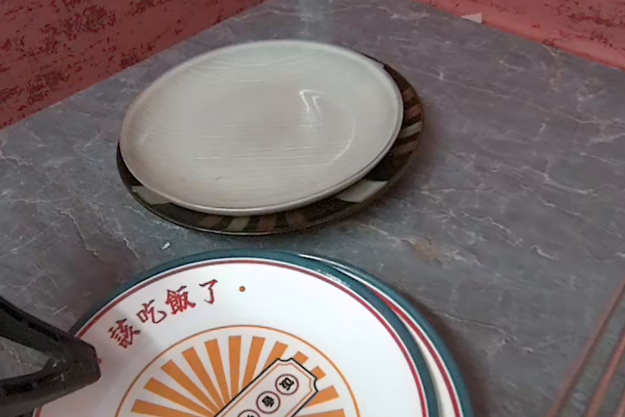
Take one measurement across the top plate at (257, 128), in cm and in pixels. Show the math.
Real span ≈ 20.2 cm
Edge pixels: (120, 149), (401, 105)
Span in pixels = √((401 − 120)² + (149 − 105)²) = 284 px
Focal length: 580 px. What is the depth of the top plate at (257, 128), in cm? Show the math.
Depth = focal length × real span / span in pixels = 580 × 20.2 / 284 = 41.3 cm
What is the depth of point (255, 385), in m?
0.28
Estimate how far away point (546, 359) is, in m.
0.30
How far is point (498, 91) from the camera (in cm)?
46.6
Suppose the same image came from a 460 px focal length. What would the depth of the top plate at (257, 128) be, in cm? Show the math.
Depth = focal length × real span / span in pixels = 460 × 20.2 / 284 = 32.7 cm
